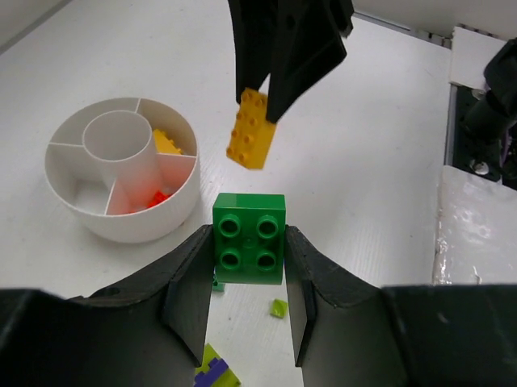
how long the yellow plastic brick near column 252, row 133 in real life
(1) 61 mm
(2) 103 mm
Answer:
1
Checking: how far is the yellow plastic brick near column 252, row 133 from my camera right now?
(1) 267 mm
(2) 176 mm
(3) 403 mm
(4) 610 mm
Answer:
1
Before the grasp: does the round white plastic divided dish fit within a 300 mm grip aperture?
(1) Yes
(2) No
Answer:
1
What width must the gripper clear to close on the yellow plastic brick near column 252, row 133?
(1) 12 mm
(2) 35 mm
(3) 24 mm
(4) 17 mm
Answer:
2
